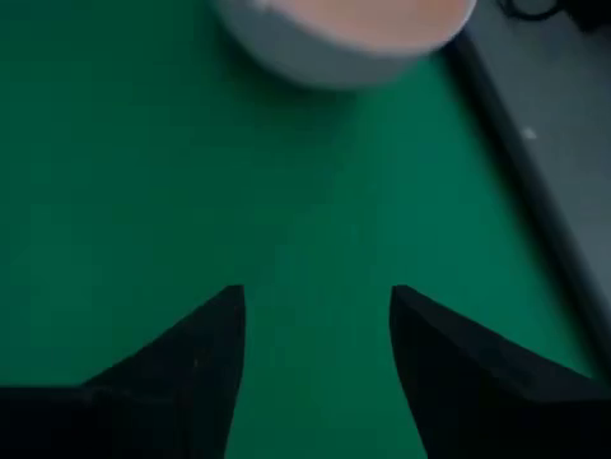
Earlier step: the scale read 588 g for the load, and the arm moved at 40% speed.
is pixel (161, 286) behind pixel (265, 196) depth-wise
No.
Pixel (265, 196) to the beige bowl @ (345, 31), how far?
In the real scene, pixel (265, 196) and the beige bowl @ (345, 31) are separated by 0.114m, point to point.
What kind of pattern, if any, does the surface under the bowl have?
Plain, no clear pattern
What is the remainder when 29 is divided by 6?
The remainder is 5, because 6 times 4 is 24 and 29 minus 24 is 5.
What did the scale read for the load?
588 g
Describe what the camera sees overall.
A green surface fills most of the view, with a pale bowl partly cut off at the top. Two dark gripper fingers reach in from the bottom, spread apart with nothing between them. A black edge runs down the right side, with a grey area beyond it.
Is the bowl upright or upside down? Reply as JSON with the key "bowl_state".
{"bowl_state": "upright"}
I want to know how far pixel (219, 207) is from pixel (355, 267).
The 3D distance between pixel (219, 207) and pixel (355, 267) comes to 0.103m.
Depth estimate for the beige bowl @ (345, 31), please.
The camera sees the beige bowl @ (345, 31) at a depth of 0.224m.
